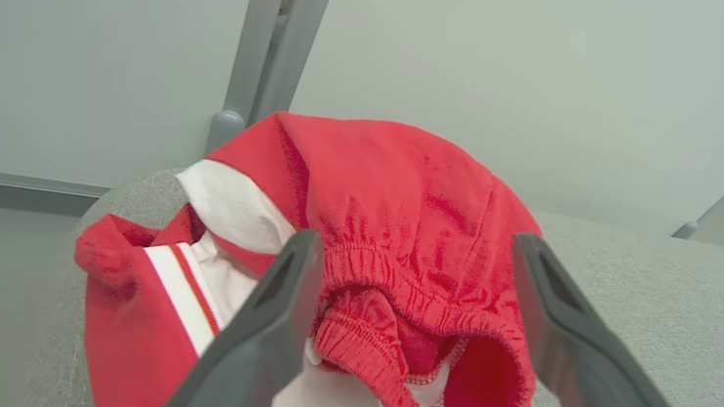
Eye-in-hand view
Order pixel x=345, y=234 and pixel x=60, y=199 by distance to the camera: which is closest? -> Pixel x=345, y=234
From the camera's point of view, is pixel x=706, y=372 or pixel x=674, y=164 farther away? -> Pixel x=674, y=164
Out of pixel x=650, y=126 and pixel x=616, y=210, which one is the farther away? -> Pixel x=616, y=210
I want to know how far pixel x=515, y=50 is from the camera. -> 0.609 m
